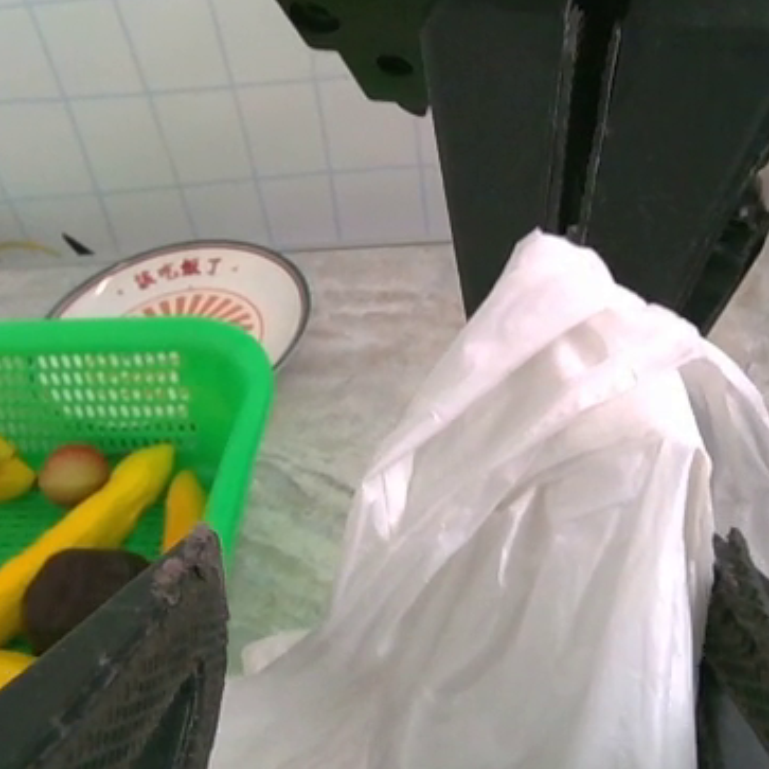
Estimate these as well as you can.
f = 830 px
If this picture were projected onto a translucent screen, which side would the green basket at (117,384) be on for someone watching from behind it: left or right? right
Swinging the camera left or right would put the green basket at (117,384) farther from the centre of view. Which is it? right
